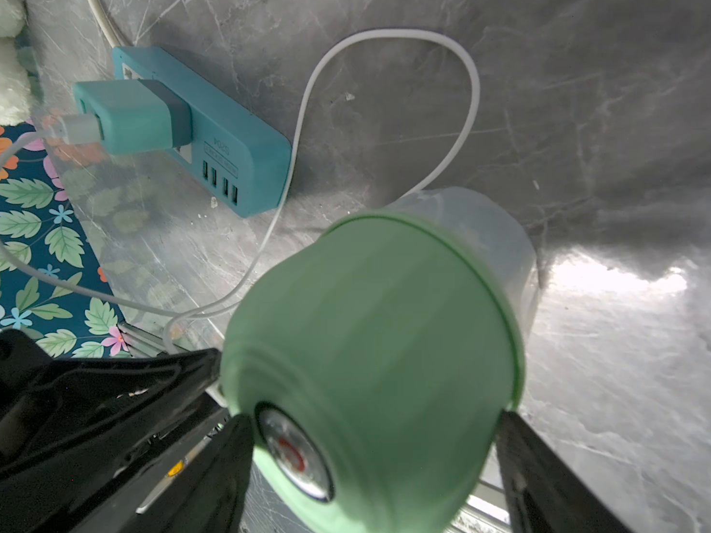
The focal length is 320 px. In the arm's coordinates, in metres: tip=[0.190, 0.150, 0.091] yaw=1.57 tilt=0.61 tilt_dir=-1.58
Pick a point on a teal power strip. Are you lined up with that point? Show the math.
Teal power strip: pixel (234, 155)
Going straight down, the gripper lands at: (368, 431)
Offset right in the image ≈ -0.137 m
Offset up in the image ≈ 0.049 m
Image right, in the arm's axes = (cos(yaw), sin(yaw)) = (cos(1.57), sin(1.57)) = (0.001, 1.000)
Image up, in the arm's axes = (-sin(yaw), cos(yaw)) = (-1.000, 0.001)
Move = offset right × image right + offset up × image up = -0.137 × (0.001, 1.000) + 0.049 × (-1.000, 0.001) = (-0.049, -0.137) m
New position = tip + move = (0.190, 0.150) + (-0.049, -0.137) = (0.141, 0.013) m
Distance to move = √((-0.049)² + (-0.137)²) = 0.145 m
Lined up (within 0.02 m)? 0.145 ≥ 0.02, so no
